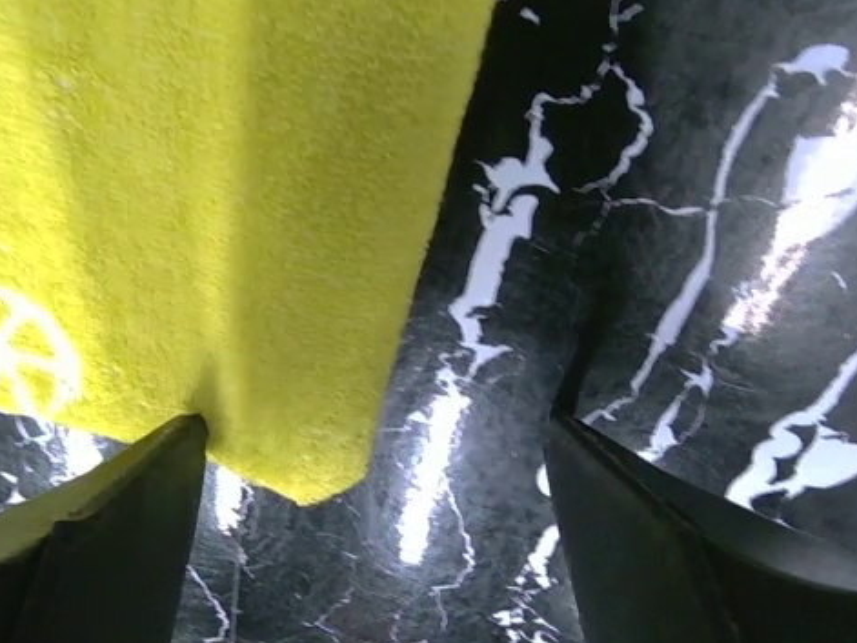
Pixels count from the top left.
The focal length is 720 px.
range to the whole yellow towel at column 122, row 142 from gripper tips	0.074 meters
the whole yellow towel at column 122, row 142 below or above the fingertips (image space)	above
